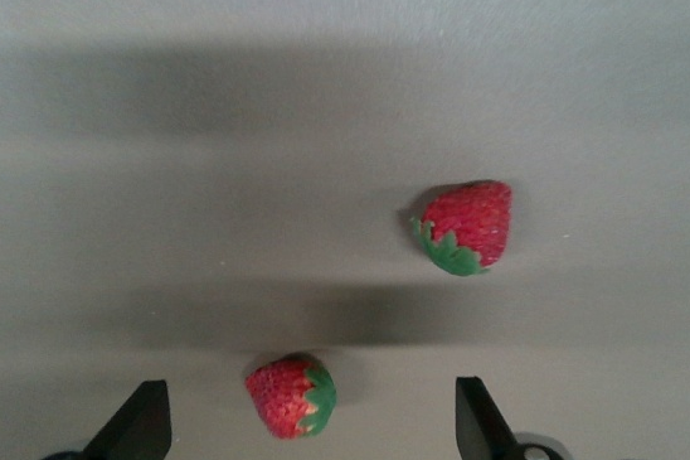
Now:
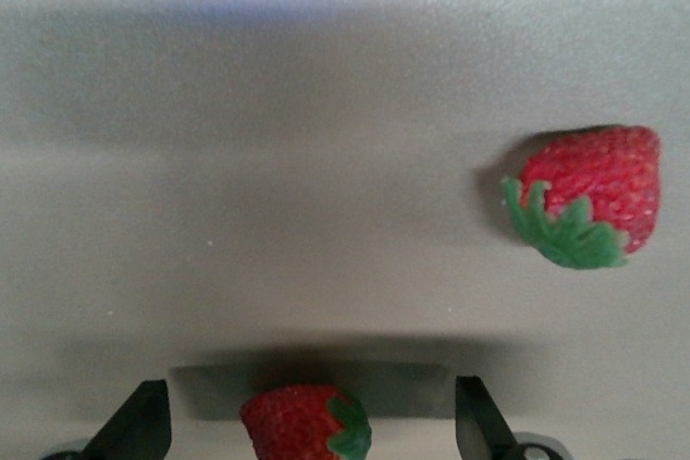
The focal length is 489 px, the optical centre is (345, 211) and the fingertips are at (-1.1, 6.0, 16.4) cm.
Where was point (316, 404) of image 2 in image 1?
[296, 373]
